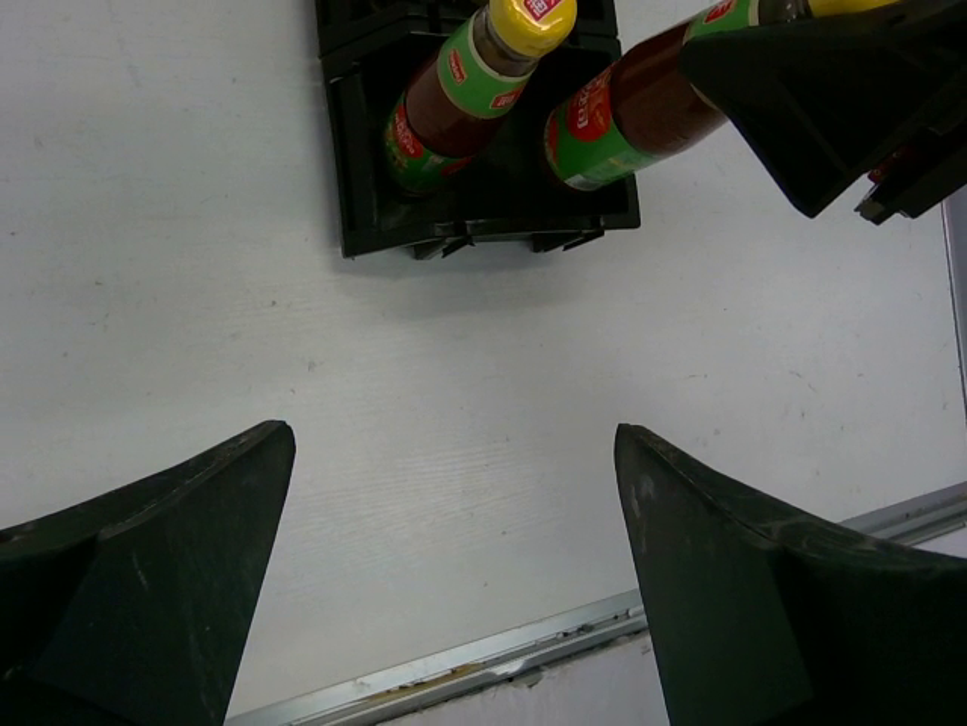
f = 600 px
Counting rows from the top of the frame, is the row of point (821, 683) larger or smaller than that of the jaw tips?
The row number is larger for point (821, 683).
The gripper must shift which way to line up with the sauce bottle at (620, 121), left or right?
The sauce bottle at (620, 121)? right.
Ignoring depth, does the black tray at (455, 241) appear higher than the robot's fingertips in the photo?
Yes.
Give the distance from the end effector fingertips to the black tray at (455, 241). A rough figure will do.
Something like 21 centimeters.
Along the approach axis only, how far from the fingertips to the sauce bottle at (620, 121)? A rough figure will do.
18 centimeters.
